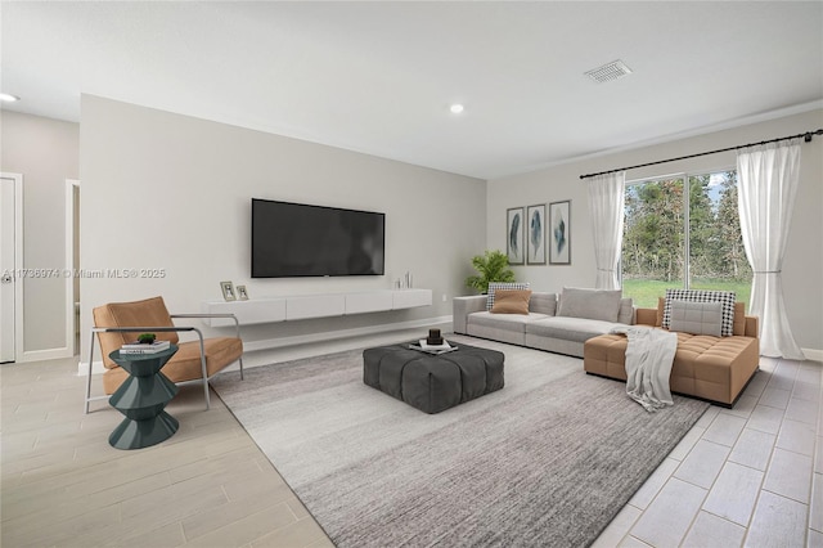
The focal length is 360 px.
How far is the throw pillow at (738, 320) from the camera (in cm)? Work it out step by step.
Edges: (740, 301), (739, 335)
Real size: about 32.7 cm
Apparent size = sqrt((740 - 739)^2 + (335 - 301)^2) = 34 px
Depth = focal length * real size / apparent size = 360 * 32.7 / 34 = 346.2 cm
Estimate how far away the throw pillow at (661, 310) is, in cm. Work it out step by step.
Edges: (663, 297), (662, 327)
Real size: about 33.7 cm
Apparent size = sqrt((663 - 662)^2 + (327 - 297)^2) = 30 px
Depth = focal length * real size / apparent size = 360 * 33.7 / 30 = 404.4 cm
